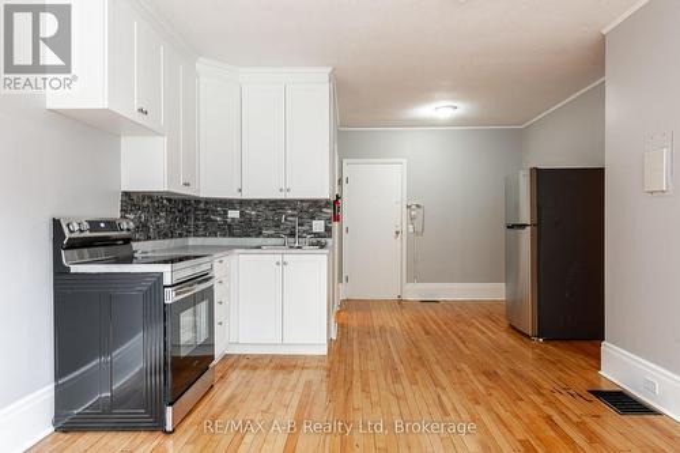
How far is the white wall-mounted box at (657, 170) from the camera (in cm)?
276.0
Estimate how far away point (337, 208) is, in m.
4.914
